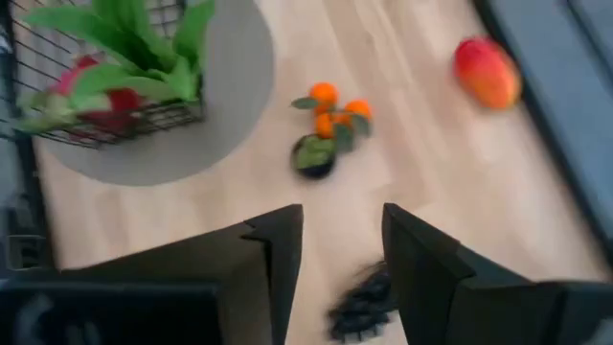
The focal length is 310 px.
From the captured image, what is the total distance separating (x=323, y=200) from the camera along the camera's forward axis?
44.0cm

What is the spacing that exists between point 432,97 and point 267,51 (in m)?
0.27

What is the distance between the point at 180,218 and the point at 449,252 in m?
0.41

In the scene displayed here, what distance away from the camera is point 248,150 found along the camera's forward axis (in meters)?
0.45

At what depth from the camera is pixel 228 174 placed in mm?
444

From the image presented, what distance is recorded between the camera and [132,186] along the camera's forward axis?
1.431ft

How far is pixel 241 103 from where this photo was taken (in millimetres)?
467

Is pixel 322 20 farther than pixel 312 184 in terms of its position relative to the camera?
Yes

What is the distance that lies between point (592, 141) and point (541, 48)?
0.543ft

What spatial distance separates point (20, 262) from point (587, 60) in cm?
85.7

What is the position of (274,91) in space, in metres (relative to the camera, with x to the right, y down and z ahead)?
(-0.042, -0.121, 0.473)

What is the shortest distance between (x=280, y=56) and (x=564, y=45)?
1.522 ft

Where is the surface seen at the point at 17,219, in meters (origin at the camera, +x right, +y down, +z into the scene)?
(-0.366, 0.063, 0.396)

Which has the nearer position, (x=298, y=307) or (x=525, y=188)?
(x=298, y=307)

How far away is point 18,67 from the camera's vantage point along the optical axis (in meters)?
0.47

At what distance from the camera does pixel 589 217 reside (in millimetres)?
447

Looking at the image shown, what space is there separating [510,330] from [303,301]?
39.7 cm

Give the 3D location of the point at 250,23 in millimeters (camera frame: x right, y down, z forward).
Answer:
(-83, -236, 496)

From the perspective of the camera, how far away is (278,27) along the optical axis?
0.50 metres

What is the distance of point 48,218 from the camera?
42.4 cm

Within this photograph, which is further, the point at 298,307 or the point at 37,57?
the point at 37,57
